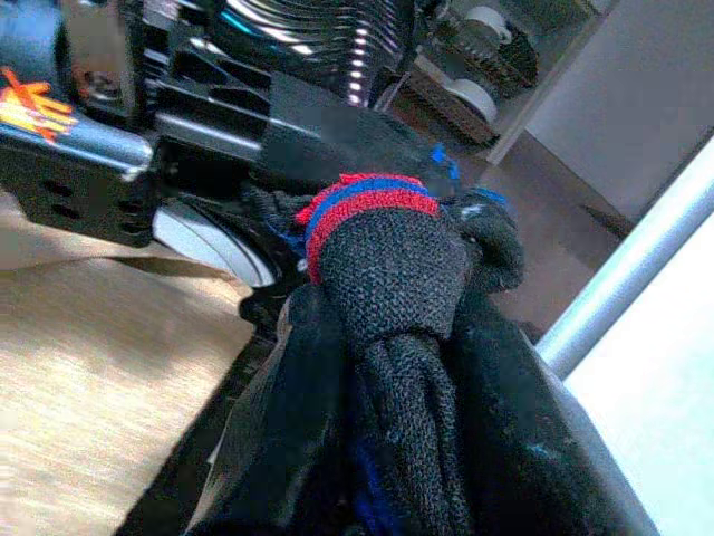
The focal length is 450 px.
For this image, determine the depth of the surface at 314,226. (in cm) 8.3 centimeters
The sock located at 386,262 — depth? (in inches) 2.8 inches
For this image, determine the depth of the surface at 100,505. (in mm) 284 millimeters
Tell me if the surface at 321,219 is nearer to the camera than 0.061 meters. no
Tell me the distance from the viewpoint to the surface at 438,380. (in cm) 6.4 centimeters
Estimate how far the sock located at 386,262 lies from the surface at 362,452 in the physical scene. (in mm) 28 millimeters
